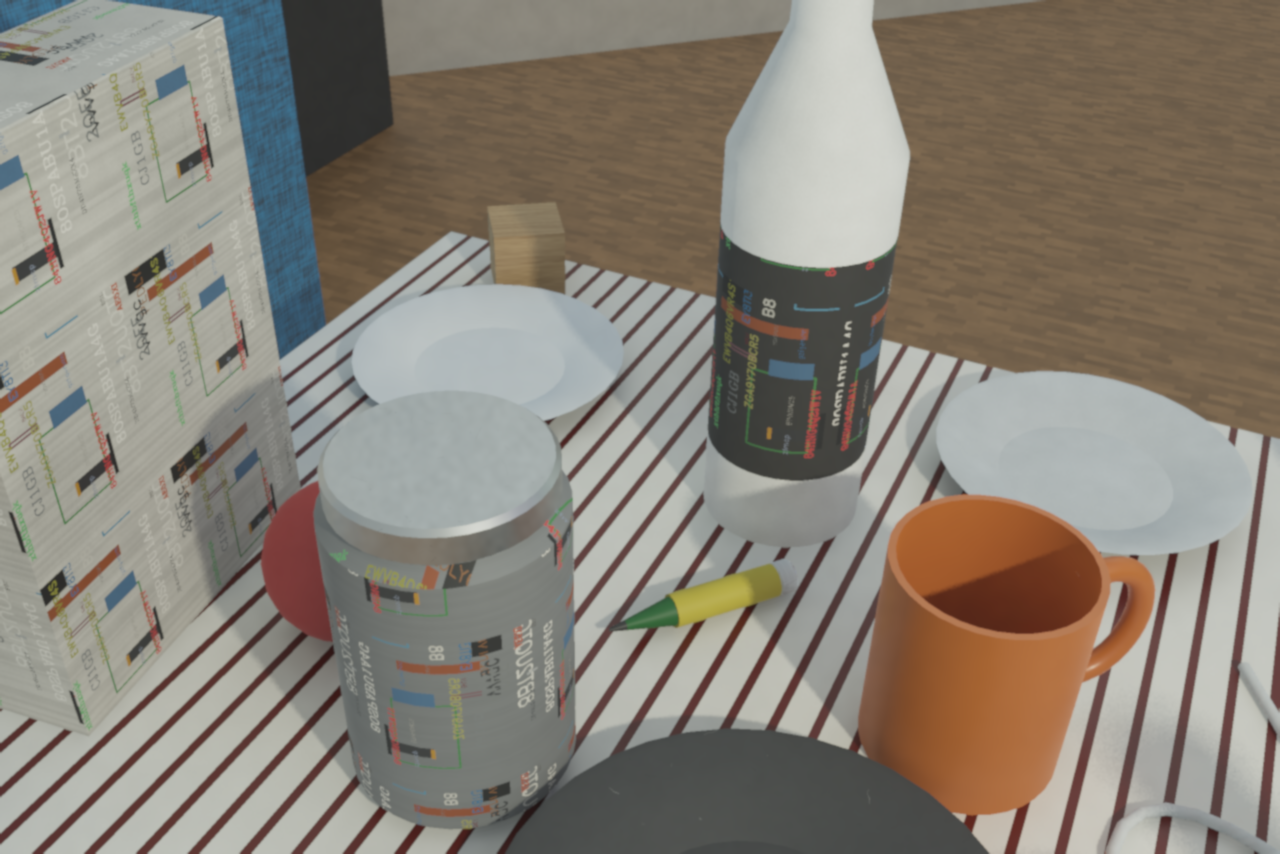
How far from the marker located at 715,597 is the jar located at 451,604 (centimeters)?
18.3cm
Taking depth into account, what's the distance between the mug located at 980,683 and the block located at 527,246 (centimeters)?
42.9cm
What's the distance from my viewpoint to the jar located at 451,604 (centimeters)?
40.8cm
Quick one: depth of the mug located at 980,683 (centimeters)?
45.0cm
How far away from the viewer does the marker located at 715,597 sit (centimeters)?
56.5cm
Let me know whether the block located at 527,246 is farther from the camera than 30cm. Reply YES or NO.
YES
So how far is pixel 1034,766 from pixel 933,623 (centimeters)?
8.0cm
